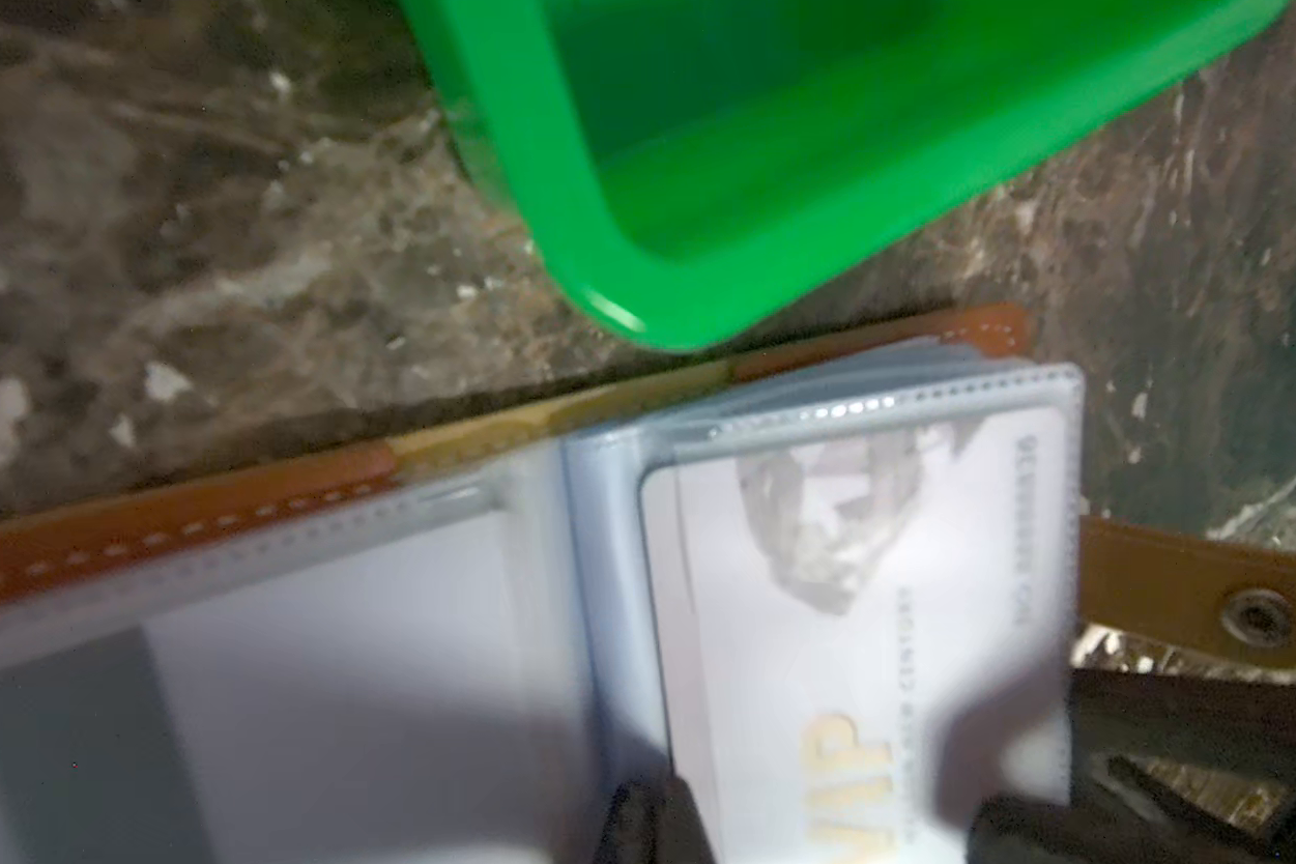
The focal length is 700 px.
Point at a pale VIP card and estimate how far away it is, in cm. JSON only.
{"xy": [863, 567], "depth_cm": 8.8}
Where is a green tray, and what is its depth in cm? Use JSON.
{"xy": [745, 62], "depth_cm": 9.0}
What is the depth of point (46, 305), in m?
0.06
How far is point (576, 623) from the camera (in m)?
0.09
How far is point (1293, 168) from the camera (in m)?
0.17
